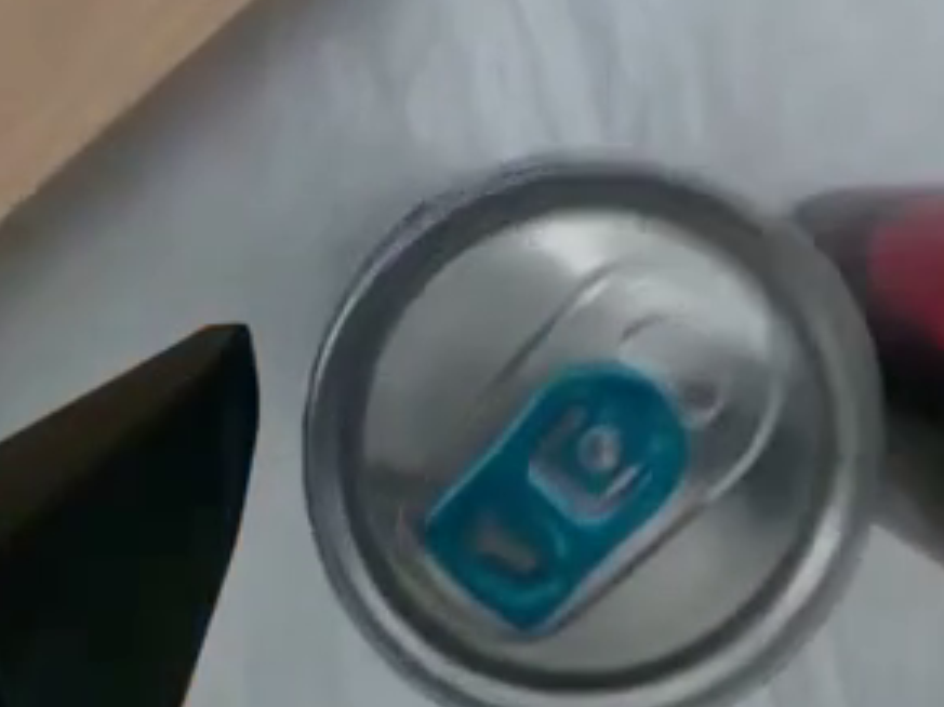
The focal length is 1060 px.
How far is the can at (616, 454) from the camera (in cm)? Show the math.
Actual span ≈ 5.3 cm
Endpoints: (310, 404), (870, 497)
Span in the image = √((870 − 310)² + (497 − 404)²) = 568 px
Depth = focal length × actual span / span in the image = 1060 × 5.3 / 568 = 9.9 cm
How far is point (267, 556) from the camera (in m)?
0.218
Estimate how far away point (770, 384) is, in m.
0.097
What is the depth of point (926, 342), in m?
0.146
